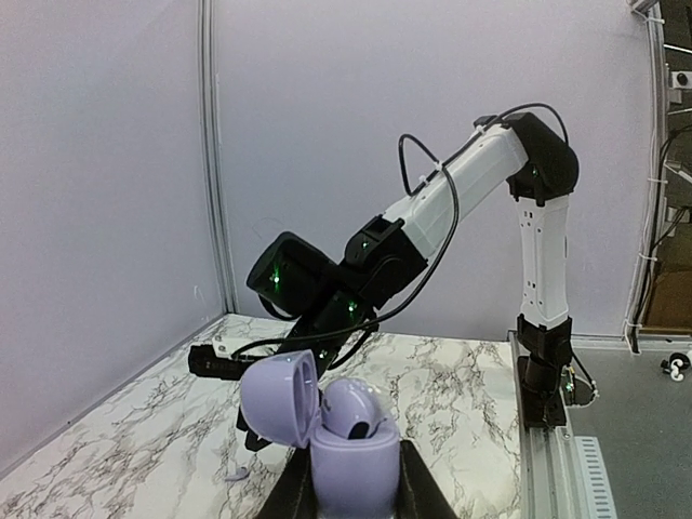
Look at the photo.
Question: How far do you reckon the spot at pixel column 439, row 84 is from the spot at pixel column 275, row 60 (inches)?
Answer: 15.1 inches

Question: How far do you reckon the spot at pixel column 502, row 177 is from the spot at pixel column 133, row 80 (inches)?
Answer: 28.5 inches

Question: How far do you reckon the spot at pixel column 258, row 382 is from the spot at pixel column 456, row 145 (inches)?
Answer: 27.5 inches

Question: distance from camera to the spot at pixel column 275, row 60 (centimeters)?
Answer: 74.2 centimeters

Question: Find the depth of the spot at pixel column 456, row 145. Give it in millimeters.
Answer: 682 millimeters

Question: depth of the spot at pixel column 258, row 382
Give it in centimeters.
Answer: 7.9 centimeters

